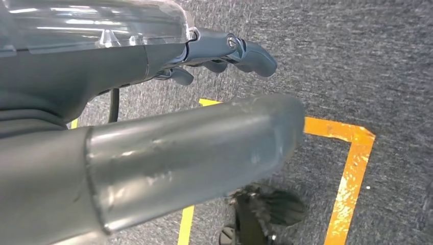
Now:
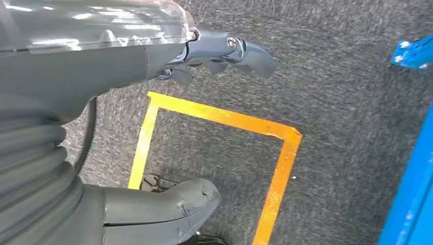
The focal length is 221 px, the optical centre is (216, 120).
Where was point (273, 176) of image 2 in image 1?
[340, 185]
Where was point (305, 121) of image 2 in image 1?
[379, 118]
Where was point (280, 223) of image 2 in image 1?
[352, 243]
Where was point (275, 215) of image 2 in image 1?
[346, 232]
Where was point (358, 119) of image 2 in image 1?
out of view
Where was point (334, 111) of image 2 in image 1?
[420, 103]
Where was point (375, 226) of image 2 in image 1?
out of view
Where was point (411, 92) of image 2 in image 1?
out of view
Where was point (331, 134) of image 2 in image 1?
[419, 133]
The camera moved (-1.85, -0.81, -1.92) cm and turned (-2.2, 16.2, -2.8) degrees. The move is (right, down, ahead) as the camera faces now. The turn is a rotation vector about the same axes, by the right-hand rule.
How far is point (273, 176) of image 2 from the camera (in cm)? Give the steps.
In image 1: (340, 185)
Lens distortion: small
Corrected for the turn = (340, 185) rotated by (2.2, -16.2, 2.8) degrees = (264, 174)
Disparity in x = 264 − 273 = -9 px, too small to triangulate
Estimated depth ≈ 38.5 cm
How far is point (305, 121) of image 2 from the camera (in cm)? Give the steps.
In image 1: (379, 118)
Lens distortion: small
Corrected for the turn = (379, 118) rotated by (2.2, -16.2, 2.8) degrees = (298, 116)
Disparity in x = 298 − 305 = -7 px, too small to triangulate
Estimated depth ≈ 37.1 cm
